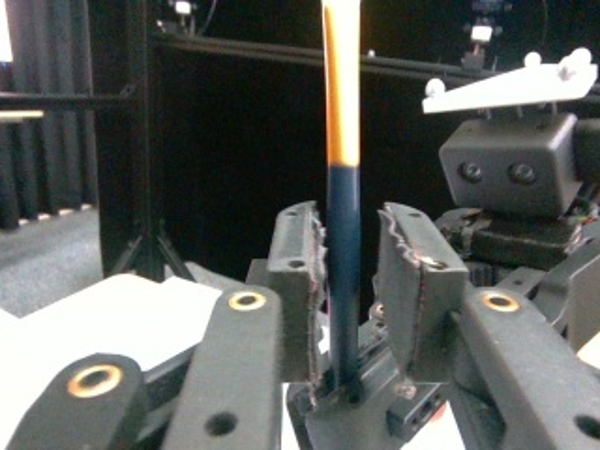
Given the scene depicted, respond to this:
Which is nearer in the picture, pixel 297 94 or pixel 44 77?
pixel 297 94

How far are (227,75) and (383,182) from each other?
60.9 centimetres

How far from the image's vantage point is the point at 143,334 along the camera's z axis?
480mm

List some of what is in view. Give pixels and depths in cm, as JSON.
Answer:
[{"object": "thin stick", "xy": [342, 113], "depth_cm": 9.1}]

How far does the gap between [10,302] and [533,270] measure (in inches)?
73.50

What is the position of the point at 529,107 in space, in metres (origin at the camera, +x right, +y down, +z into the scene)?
(0.082, -0.042, 0.143)

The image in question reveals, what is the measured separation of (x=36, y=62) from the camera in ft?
6.567

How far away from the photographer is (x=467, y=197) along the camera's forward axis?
6.49 inches

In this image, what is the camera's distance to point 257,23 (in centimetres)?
122.3

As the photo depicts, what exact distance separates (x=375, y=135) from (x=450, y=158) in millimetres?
1054

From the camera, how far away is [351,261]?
0.317ft

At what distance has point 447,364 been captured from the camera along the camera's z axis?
7.8 cm

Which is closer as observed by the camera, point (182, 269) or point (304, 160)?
point (304, 160)

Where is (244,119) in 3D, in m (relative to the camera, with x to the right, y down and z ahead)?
(-0.179, -0.346, 1.336)

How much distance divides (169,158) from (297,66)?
571 millimetres

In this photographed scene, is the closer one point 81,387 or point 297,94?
point 81,387

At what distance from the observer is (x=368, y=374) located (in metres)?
0.108

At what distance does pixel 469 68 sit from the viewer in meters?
0.968
